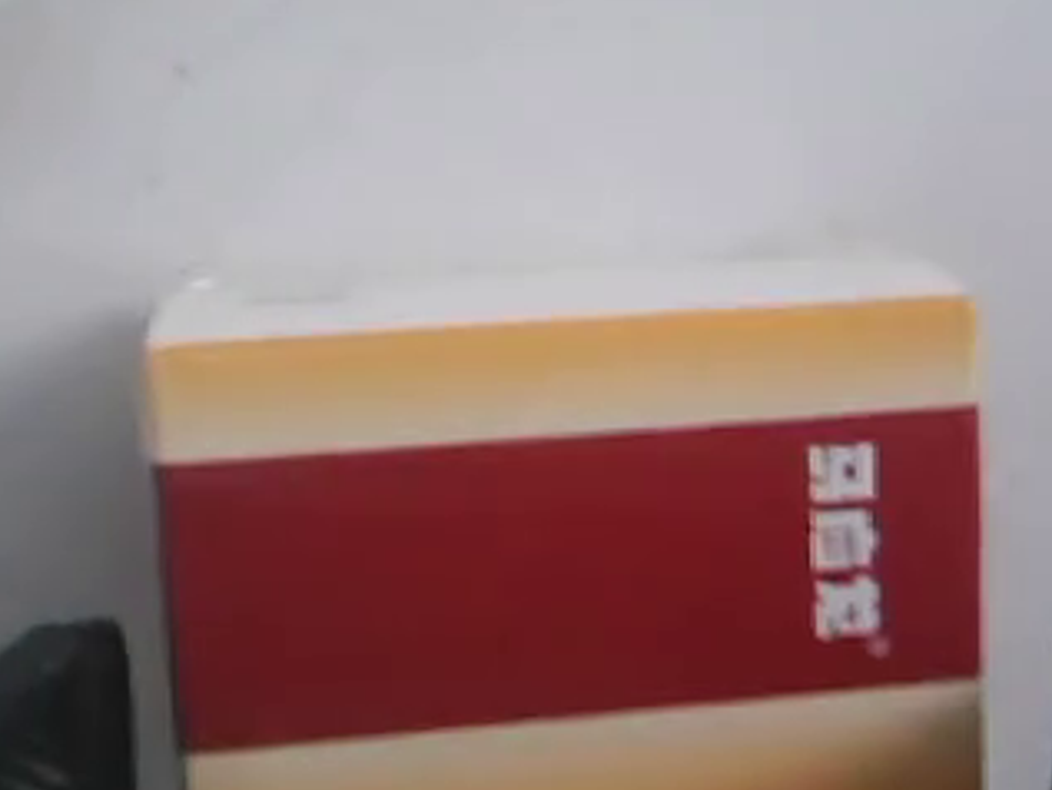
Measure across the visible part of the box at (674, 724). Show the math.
Actual size: about 5.6 cm
Edge pixels: (185, 732), (978, 720)
Apparent size = sqrt((978 - 185)^2 + (732 - 720)^2) = 793 px
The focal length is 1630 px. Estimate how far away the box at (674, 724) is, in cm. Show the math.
Depth = focal length * actual size / apparent size = 1630 * 5.6 / 793 = 11.5 cm
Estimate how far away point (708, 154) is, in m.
0.146
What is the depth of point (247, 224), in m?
0.141
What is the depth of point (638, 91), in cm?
14.5
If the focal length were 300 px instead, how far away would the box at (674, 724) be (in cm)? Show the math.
Depth = focal length * actual size / apparent size = 300 * 5.6 / 793 = 2.1 cm
